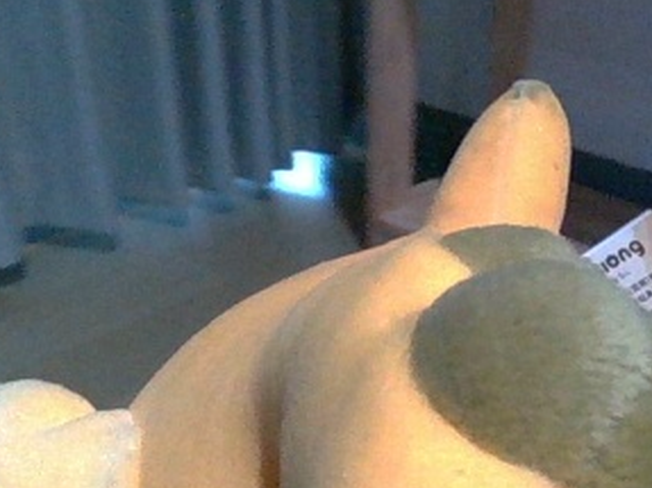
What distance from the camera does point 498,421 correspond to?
0.216 feet

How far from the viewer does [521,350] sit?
67 mm

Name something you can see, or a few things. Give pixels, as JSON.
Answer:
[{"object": "orange-yellow plush animal", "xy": [357, 452]}]

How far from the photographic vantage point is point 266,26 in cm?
127.0

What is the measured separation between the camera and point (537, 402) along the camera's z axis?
0.211ft

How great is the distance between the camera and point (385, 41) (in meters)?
1.170

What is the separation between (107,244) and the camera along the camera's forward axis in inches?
49.58
